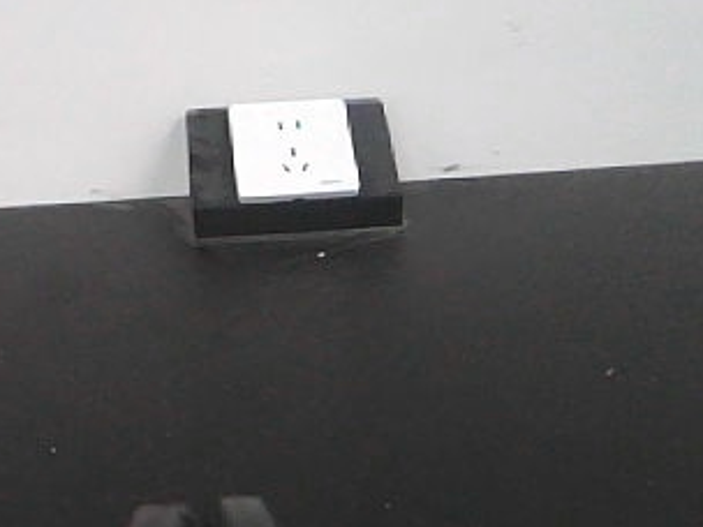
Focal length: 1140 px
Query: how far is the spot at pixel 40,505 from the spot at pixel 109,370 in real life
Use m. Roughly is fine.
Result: roughly 0.12m
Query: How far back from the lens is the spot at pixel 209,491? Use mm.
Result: It's roughly 524mm from the lens.
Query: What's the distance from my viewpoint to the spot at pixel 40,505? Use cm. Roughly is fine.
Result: It's about 51cm away.
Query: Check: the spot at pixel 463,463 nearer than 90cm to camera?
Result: Yes.
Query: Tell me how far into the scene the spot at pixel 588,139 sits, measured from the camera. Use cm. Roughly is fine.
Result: Maybe 92cm.
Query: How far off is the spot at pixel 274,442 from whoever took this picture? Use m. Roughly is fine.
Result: 0.56m from the camera.
